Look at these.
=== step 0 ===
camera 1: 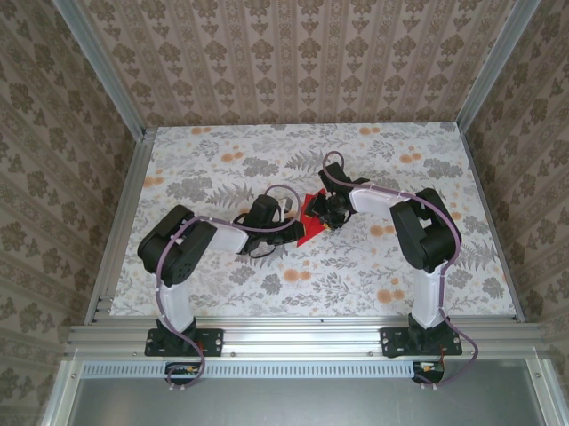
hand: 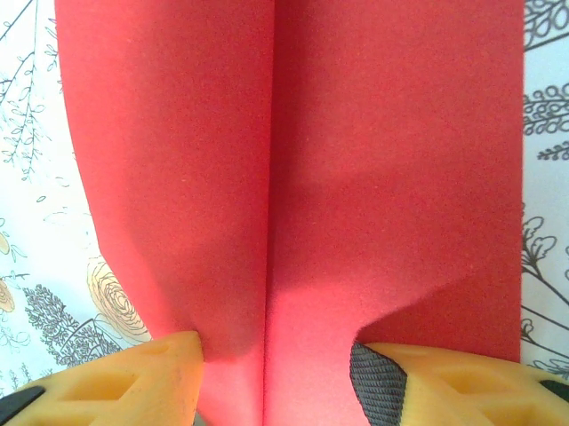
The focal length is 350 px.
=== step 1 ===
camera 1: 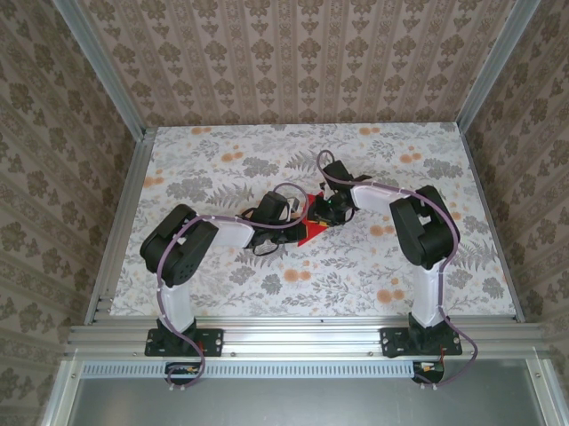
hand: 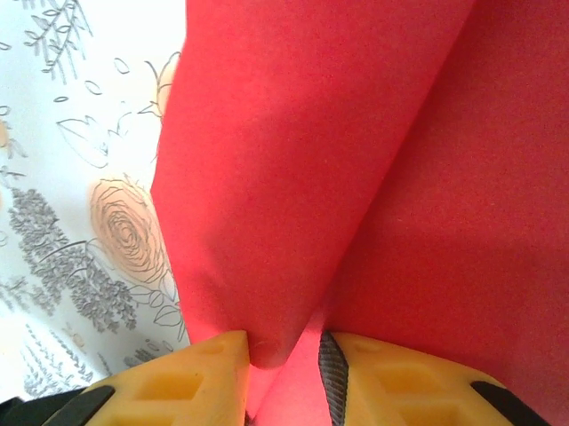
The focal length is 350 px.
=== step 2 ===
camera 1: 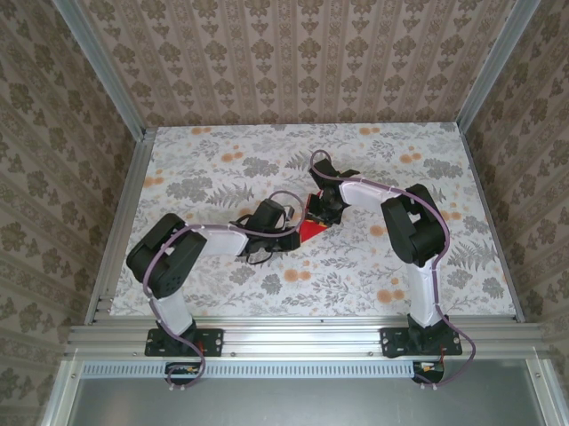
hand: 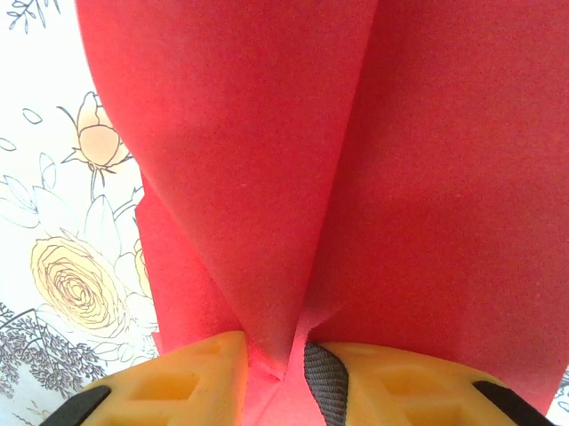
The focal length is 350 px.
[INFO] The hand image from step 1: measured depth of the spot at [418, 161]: 6.2 cm
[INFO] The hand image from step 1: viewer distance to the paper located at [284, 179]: 7.2 cm
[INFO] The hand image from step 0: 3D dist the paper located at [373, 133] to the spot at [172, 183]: 4.3 cm
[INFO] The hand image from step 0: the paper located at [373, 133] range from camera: 6.0 cm
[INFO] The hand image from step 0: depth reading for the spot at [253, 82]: 6.3 cm
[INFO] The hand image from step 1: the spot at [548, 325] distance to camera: 6.4 cm
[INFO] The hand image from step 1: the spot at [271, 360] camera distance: 9.1 cm
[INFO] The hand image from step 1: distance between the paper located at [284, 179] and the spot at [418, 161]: 2.6 cm
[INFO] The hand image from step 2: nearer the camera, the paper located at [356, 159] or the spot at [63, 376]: The paper located at [356, 159]
